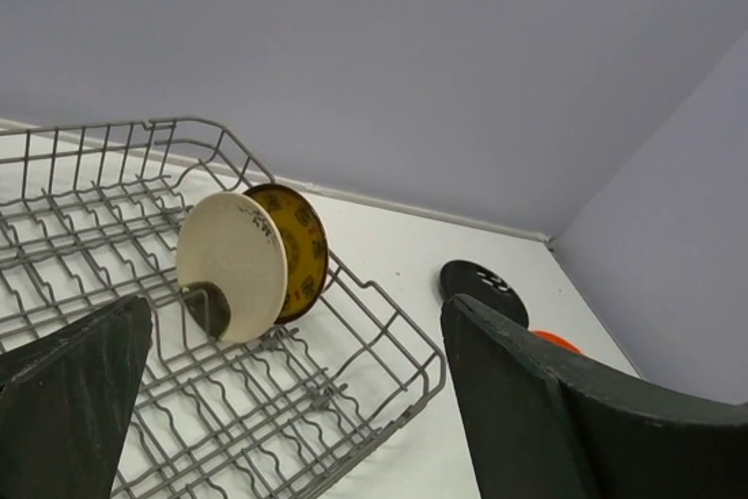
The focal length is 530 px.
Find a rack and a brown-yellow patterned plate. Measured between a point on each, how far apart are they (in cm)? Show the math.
Rack: at (11, 231), depth: about 54.2 cm
Brown-yellow patterned plate: at (302, 231), depth: about 55.5 cm
Gap in the image plane: about 29.9 cm
Depth gap = 55.5 - 54.2 = 1.3 cm
Total distance = sqrt(gap in the image plane^2 + depth gap^2) = sqrt(29.9^2 + 1.3^2) = 29.9 cm
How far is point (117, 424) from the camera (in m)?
0.126
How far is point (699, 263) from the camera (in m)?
0.821
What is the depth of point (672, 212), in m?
0.873
